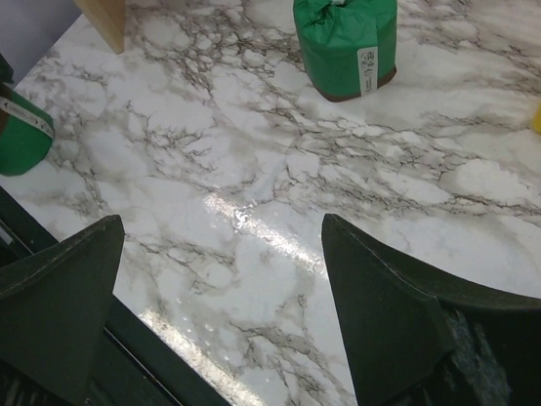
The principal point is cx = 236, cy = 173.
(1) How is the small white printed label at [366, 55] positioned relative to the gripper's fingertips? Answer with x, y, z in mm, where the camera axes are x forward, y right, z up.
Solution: [242, 140, 141]
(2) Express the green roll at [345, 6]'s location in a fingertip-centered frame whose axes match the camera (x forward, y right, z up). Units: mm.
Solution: [239, 117, 190]
